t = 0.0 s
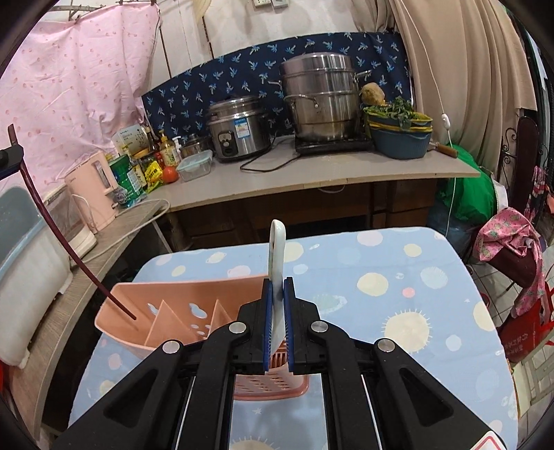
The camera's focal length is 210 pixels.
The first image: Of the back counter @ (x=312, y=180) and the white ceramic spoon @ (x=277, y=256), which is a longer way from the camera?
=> The back counter is the farther one.
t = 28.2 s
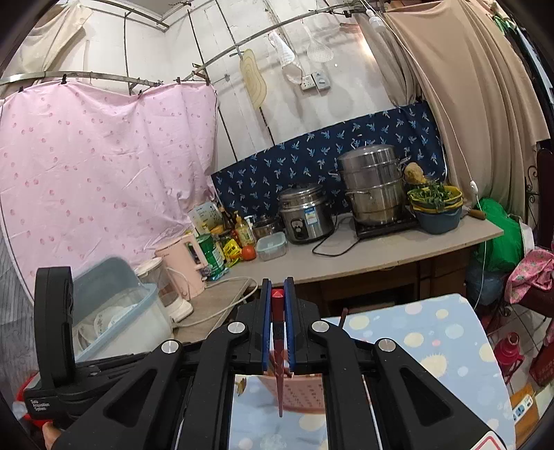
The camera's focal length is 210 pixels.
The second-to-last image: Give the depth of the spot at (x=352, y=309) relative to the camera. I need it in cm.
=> It's about 26.5 centimeters away.
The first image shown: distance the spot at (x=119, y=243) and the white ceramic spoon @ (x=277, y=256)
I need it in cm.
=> My estimate is 52.4 centimeters.
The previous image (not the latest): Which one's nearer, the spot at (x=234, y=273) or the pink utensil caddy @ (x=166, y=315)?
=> The pink utensil caddy @ (x=166, y=315) sits closer.
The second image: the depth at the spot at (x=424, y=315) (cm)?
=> Estimated at 42.0 centimeters.
